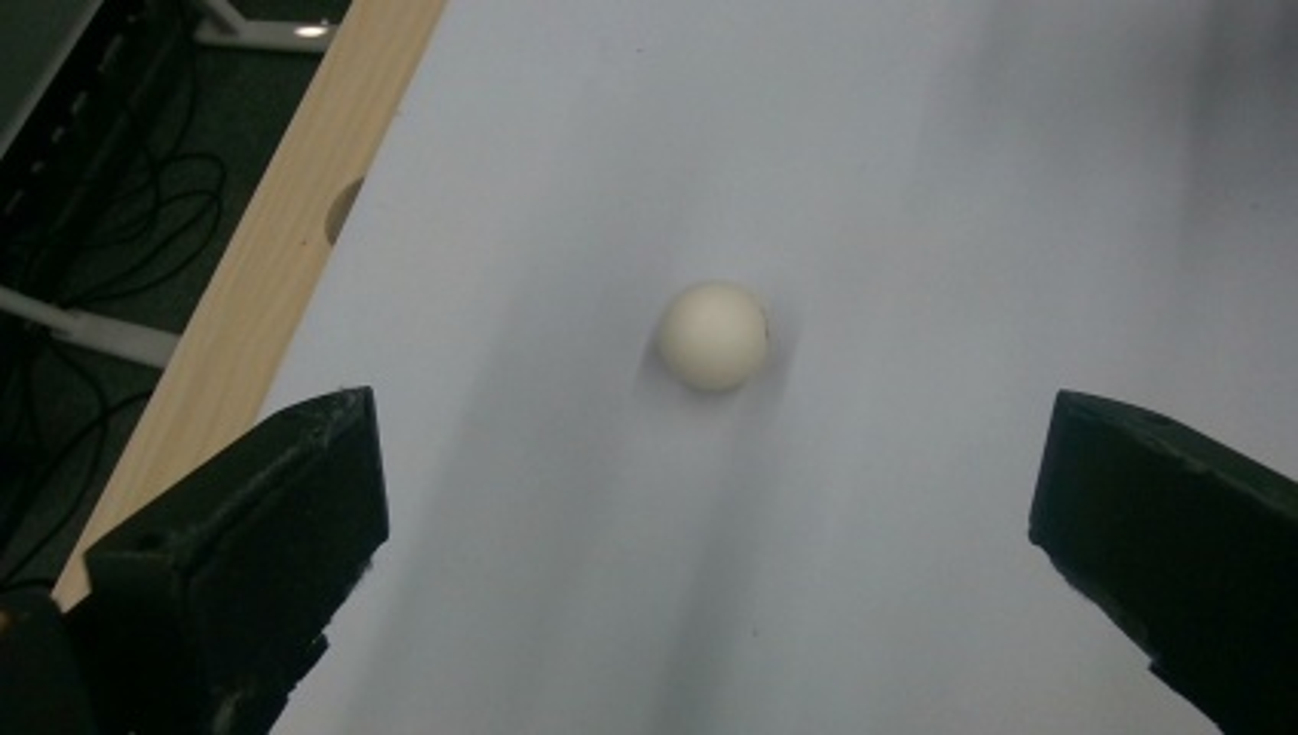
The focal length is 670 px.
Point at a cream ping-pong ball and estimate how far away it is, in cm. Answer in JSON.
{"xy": [714, 338], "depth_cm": 23.0}
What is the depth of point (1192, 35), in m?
0.260
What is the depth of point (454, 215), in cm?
32.7
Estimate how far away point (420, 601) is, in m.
0.264
